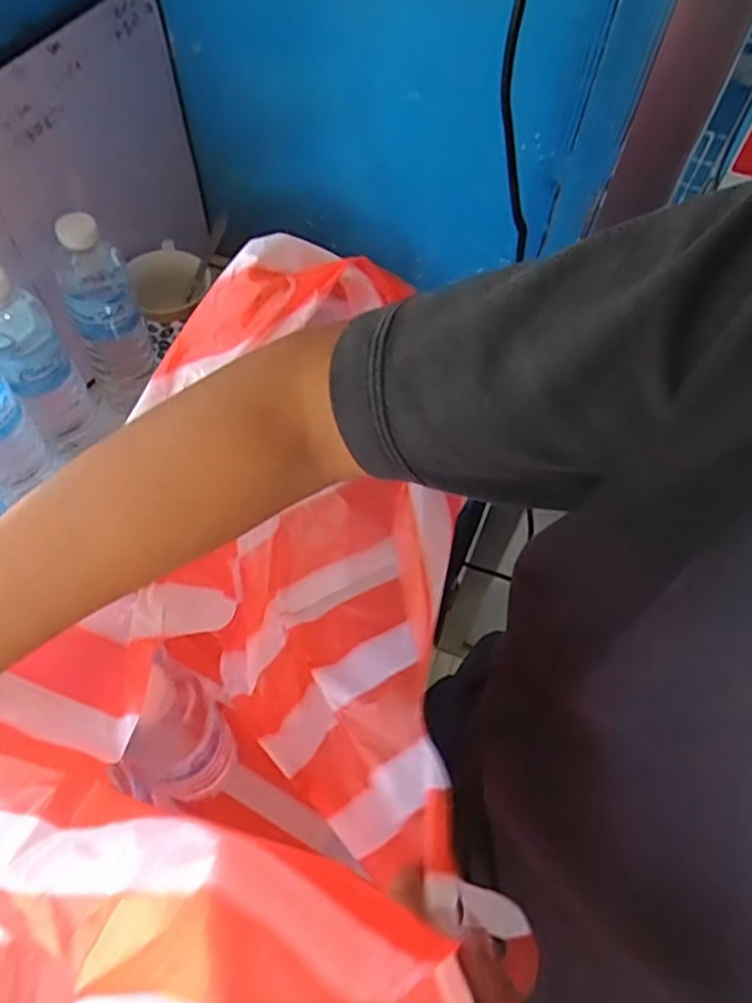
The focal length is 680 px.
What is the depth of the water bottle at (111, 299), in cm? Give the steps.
Edge pixels: (62, 214), (133, 405)
Actual size ~ 18.7 cm
Size in the image = sqrt((133 - 62)**2 + (405 - 214)**2) = 204 px
Distance from the camera = focal length * actual size / size in the image = 680 * 18.7 / 204 = 62.3 cm
